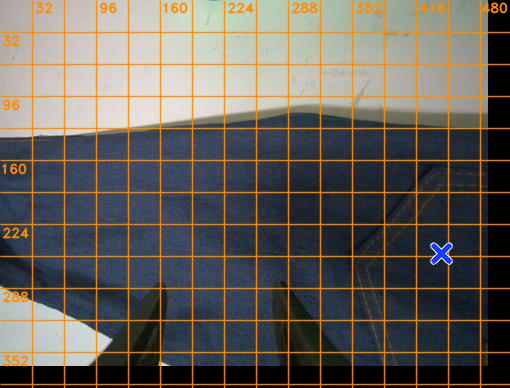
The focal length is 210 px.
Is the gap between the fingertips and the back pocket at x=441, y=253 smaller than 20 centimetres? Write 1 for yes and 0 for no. 1
